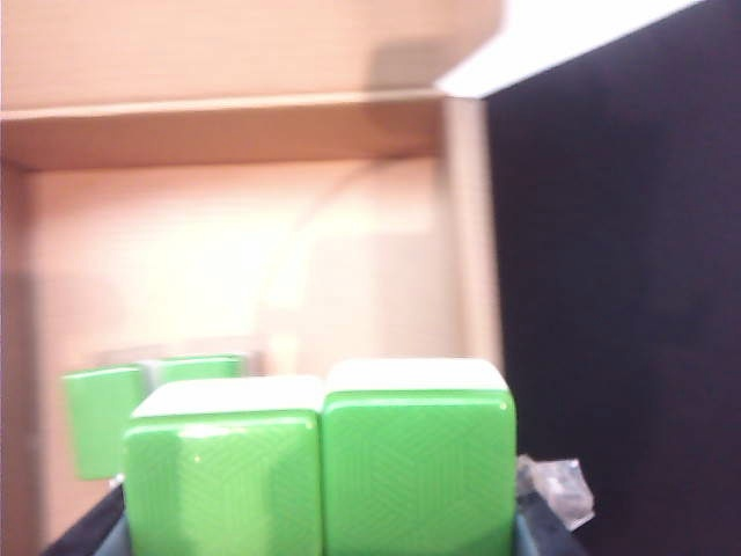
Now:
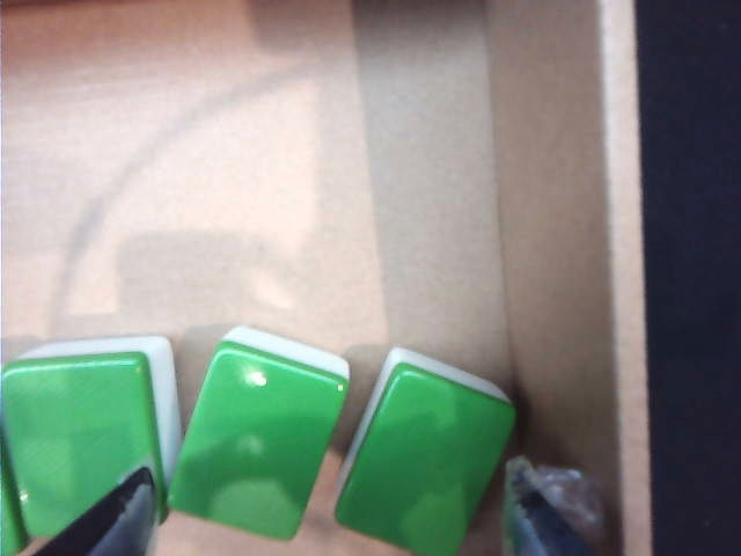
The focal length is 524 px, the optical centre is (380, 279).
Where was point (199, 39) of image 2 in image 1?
[260, 192]
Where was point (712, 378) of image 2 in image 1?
[592, 394]
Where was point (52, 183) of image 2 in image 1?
[175, 272]
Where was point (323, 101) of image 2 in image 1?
[329, 222]
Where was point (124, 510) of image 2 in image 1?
on the gripper
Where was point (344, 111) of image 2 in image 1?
[341, 227]
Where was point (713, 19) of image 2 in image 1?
[563, 165]
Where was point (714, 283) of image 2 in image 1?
[585, 328]
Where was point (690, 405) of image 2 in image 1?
[579, 414]
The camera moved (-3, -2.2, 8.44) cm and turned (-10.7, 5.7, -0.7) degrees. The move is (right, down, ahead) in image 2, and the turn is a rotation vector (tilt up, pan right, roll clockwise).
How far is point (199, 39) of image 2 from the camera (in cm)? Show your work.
Match in image 1: (260, 192)
Lens distortion: small
Corrected for the turn = (260, 192) rotated by (10.7, -5.7, 0.7) degrees = (197, 81)
Shift in y = 81 − 39 = 42 px
Pixels from centre = 81 − 279 = -198 px
Depth = (focal length × move down − pixels from centre × move ahead) ÷ shift = (524 × (-2.2) − (-198) × 8.44) ÷ 42 = (-1152.8 − (-1671.12)) ÷ 42 = 518.32 ÷ 42 = 12.3 cm
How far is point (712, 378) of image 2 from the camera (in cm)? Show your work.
Match in image 1: (592, 394)
Lens distortion: small
Corrected for the turn = (592, 394) rotated by (10.7, -5.7, 0.7) degrees = (529, 294)
Shift in x = 529 − 712 = -183 px
Pixels from centre = 529 − 380 = 149 px
Depth = (focal length × move right − pixels from centre × move ahead) ÷ shift = (524 × (-3) − 149 × 8.44) ÷ (-183) = (-1572 − 1257.56) ÷ (-183) = -2829.56 ÷ (-183) = 15.5 cm
